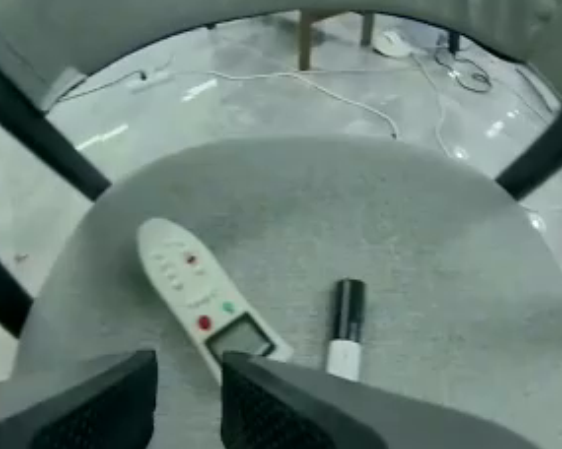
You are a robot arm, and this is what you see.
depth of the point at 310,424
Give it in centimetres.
7 cm.

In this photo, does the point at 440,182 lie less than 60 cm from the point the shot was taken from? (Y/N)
Y

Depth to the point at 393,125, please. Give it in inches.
39 in from the camera.

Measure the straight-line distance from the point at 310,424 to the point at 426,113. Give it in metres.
Roughly 1.19 m.

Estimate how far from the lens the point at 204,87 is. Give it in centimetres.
Estimated at 112 cm.

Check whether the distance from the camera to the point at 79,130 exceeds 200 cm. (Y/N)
N

